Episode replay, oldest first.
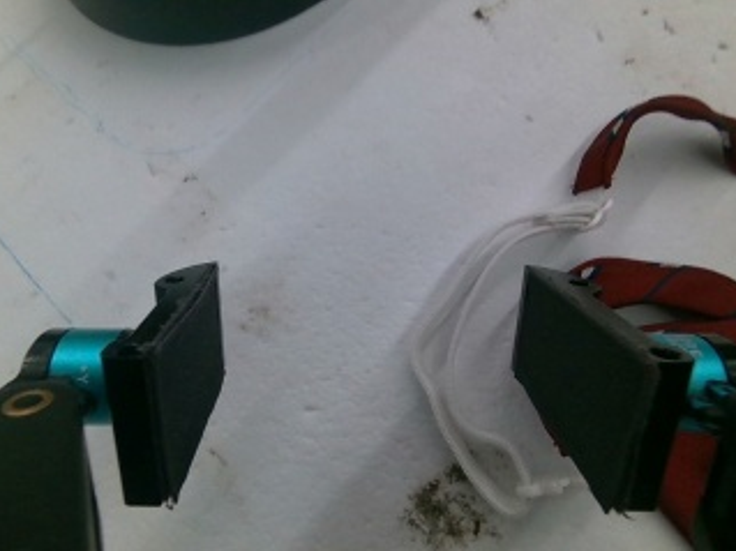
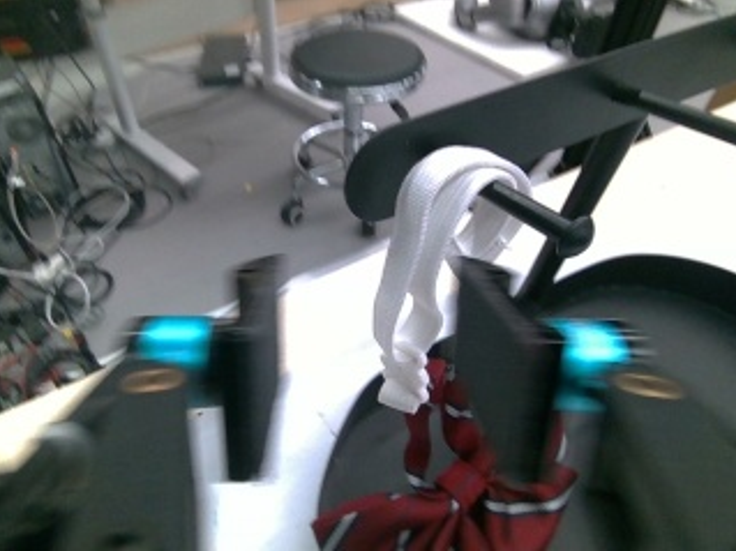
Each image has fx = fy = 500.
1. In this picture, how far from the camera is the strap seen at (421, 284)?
Close to 0.100 meters.
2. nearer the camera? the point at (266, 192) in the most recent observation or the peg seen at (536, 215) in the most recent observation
The peg seen at (536, 215) in the most recent observation is nearer the lens.
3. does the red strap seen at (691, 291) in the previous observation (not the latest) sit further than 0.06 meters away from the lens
yes
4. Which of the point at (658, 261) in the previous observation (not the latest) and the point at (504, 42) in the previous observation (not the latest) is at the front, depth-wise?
The point at (658, 261) in the previous observation (not the latest) is in front.
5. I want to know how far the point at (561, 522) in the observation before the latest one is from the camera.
The camera is 0.130 meters from the point at (561, 522) in the observation before the latest one.
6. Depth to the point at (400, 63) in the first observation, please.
0.174 meters.
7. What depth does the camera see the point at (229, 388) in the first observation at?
The depth is 0.145 meters.
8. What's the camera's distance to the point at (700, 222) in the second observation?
0.407 meters.
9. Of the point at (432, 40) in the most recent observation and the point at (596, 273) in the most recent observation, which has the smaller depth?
The point at (596, 273) in the most recent observation is closer to the camera.
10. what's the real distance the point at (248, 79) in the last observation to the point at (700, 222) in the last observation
I get 1.921 meters.
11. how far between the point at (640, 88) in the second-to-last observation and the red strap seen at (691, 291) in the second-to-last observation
Just about 0.069 meters.
